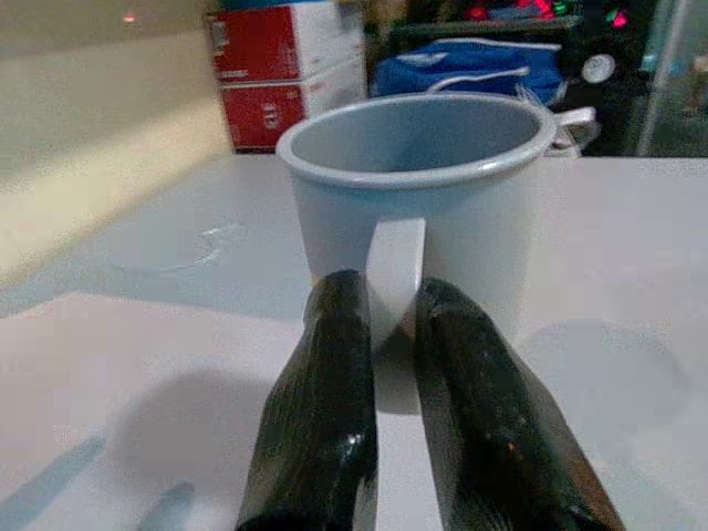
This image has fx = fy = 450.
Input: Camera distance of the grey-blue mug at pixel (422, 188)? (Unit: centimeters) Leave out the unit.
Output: 9.9
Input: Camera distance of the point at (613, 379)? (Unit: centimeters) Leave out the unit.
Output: 25.0
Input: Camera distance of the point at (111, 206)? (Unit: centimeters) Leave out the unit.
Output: 55.2
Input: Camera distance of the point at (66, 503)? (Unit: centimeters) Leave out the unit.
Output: 21.5
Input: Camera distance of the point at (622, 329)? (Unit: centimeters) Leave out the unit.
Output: 28.4
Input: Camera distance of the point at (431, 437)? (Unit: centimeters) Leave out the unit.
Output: 7.6
